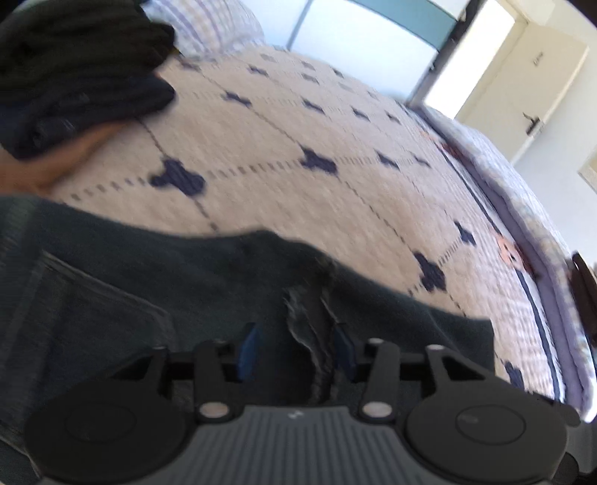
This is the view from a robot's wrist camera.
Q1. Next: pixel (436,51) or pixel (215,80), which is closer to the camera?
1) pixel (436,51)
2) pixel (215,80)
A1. 2

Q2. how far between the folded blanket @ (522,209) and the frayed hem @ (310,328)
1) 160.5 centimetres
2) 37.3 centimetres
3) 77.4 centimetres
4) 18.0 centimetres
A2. 3

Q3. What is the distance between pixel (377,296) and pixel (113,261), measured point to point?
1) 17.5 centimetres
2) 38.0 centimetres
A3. 1

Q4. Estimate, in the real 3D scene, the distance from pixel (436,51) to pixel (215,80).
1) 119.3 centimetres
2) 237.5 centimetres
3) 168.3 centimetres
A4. 3

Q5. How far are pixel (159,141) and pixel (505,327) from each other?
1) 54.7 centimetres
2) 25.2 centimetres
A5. 1

